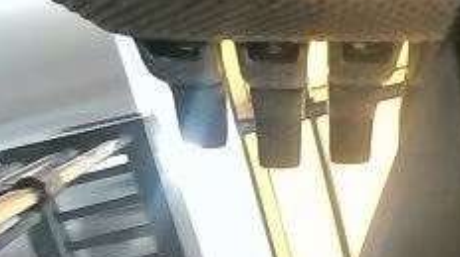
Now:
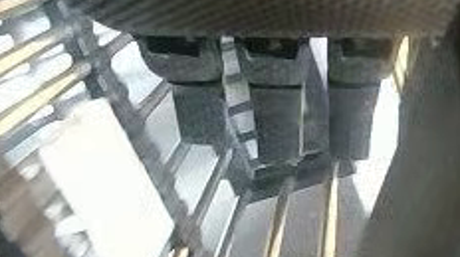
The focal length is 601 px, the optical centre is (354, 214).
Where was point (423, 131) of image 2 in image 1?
on the gripper
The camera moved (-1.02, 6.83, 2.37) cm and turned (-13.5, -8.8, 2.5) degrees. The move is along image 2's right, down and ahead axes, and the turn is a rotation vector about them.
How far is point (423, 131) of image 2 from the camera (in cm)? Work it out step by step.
In image 1: it moves with the camera, so can't triangulate
Depth by eye ≈ 5.5 cm
